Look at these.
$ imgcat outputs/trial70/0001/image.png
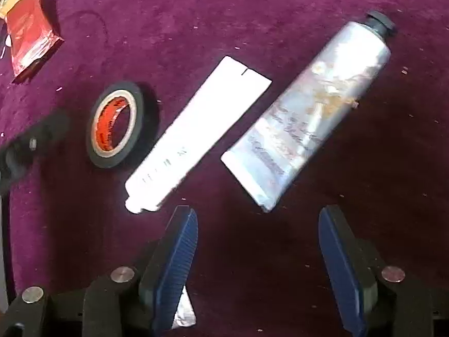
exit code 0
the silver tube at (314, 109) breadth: 0.028 meters
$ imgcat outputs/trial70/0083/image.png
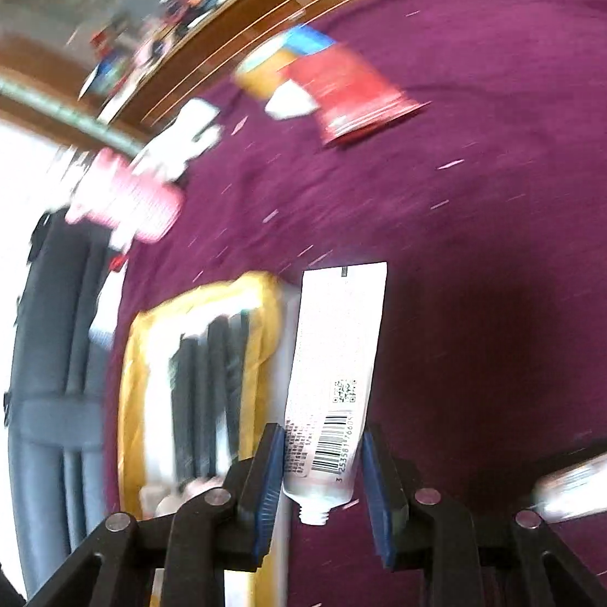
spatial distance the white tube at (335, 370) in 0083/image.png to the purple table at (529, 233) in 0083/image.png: 0.145 meters
